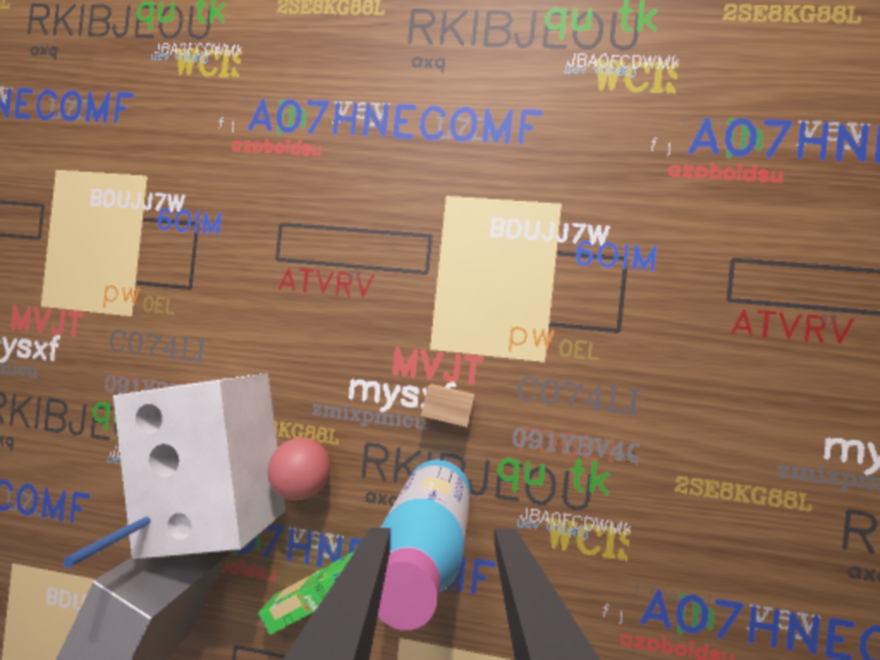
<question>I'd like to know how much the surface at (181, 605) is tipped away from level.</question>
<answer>90°</answer>
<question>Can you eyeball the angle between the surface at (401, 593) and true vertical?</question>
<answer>90°</answer>
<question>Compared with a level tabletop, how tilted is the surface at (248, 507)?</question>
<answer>90°</answer>
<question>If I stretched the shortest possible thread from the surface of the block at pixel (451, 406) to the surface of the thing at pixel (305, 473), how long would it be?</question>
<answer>7.5 cm</answer>
